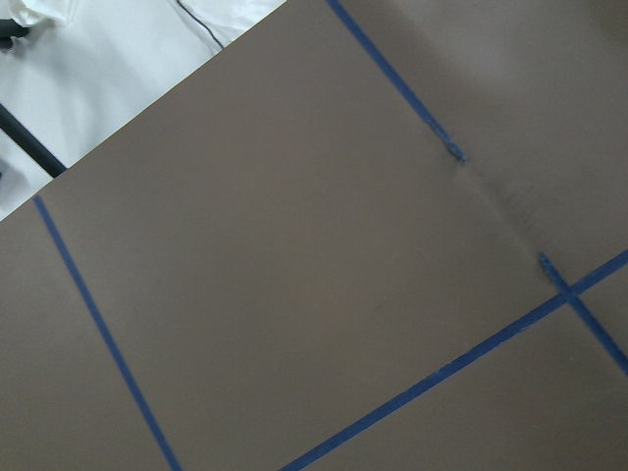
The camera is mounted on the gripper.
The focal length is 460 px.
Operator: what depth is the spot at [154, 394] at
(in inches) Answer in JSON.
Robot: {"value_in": 18.4}
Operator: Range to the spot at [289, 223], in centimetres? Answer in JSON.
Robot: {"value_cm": 45.8}
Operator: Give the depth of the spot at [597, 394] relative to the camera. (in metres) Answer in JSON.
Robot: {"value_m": 0.381}
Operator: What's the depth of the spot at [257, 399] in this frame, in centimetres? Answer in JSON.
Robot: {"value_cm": 44.3}
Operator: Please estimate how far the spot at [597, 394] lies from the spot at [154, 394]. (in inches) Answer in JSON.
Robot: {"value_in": 16.2}
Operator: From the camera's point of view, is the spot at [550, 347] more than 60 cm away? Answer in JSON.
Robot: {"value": false}
